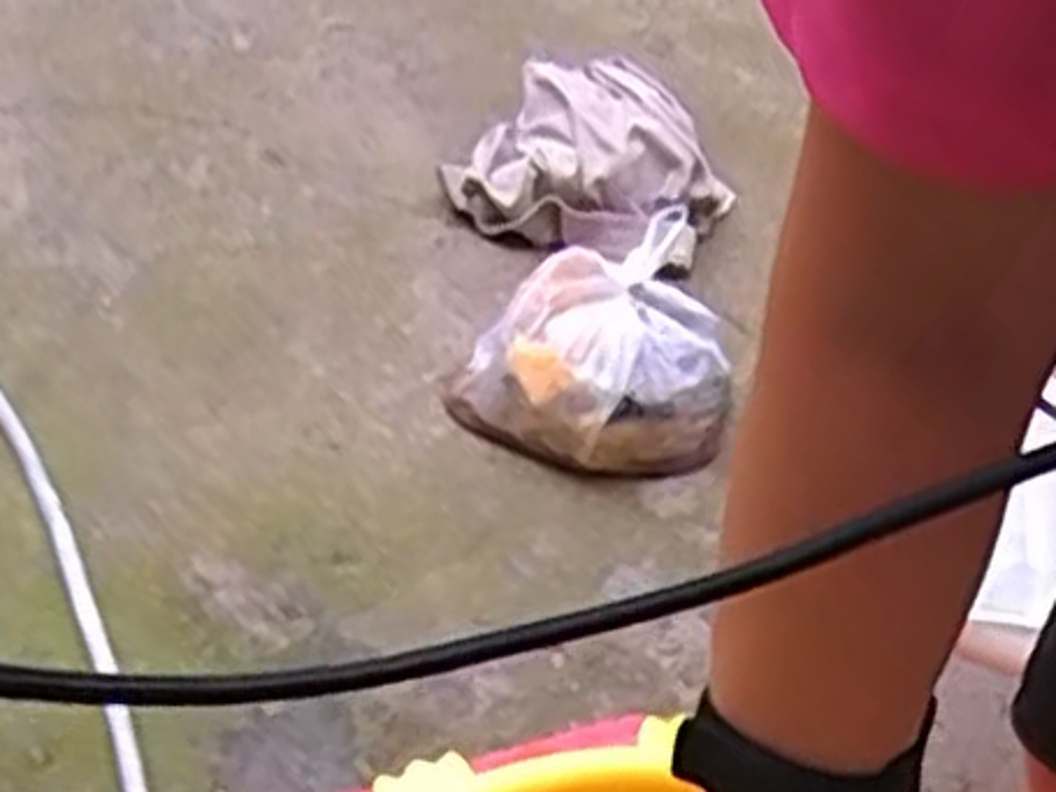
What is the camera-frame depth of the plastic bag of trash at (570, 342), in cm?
147.1
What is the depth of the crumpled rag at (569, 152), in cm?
170.9
